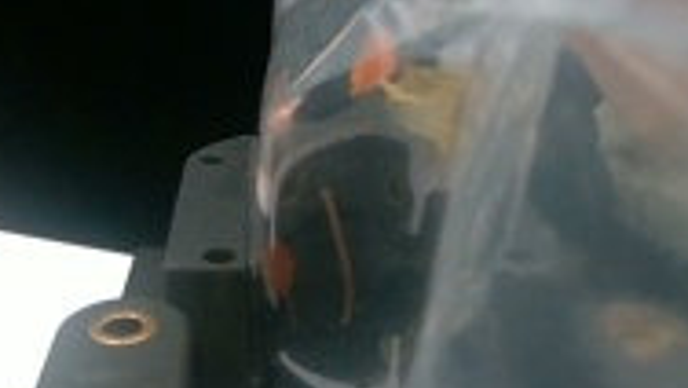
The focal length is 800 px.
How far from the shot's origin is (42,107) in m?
1.116

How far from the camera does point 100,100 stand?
1.079m

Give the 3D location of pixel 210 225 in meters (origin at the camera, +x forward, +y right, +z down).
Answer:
(0.096, -0.017, 0.004)

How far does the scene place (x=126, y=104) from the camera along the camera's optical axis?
1.066 metres

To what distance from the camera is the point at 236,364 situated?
85mm

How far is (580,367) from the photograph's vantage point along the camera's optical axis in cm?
7.1

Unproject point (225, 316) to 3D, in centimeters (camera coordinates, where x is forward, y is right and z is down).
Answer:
(8.5, -1.3, 1.3)

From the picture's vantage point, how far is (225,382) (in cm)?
8.5

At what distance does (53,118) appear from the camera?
43.82 inches

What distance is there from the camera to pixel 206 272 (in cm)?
8.6

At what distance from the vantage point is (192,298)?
0.281ft
